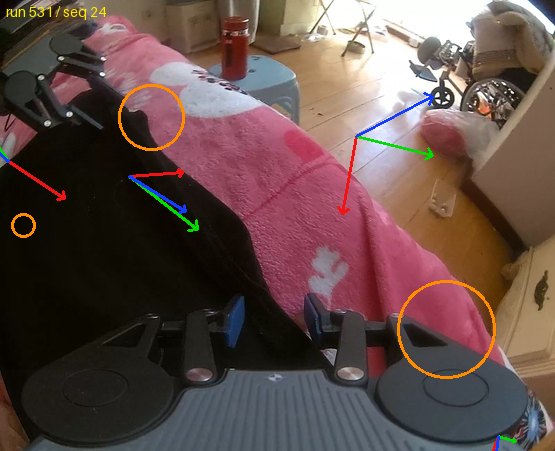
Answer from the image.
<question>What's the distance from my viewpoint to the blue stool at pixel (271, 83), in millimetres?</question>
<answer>668</answer>
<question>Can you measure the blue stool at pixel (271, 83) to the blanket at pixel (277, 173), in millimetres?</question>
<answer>607</answer>
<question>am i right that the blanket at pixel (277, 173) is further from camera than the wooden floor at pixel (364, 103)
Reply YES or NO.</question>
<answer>NO</answer>
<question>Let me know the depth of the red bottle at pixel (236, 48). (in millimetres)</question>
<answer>564</answer>
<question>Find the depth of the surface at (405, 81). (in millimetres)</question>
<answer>1320</answer>
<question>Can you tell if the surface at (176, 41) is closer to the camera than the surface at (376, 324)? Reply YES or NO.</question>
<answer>NO</answer>
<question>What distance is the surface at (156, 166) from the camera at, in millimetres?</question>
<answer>194</answer>
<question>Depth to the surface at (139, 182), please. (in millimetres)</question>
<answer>192</answer>
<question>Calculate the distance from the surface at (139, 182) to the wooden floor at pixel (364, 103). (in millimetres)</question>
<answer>1241</answer>
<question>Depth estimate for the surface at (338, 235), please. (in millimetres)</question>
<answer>193</answer>
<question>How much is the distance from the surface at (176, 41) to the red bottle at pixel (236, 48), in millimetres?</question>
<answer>1137</answer>
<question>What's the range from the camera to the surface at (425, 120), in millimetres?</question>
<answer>1003</answer>
